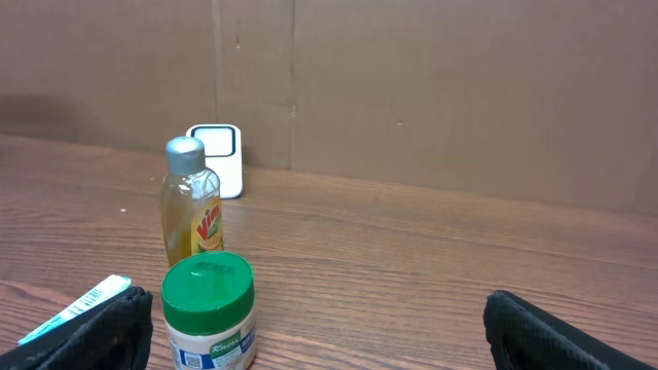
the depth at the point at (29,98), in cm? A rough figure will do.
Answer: about 71 centimetres
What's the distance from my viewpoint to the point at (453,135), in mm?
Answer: about 567 millimetres
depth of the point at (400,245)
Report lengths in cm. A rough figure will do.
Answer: about 45 centimetres
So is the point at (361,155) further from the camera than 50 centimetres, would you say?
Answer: yes
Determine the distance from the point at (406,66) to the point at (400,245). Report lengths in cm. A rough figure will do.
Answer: about 29 centimetres
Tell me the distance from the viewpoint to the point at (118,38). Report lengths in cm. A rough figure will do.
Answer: about 62 centimetres
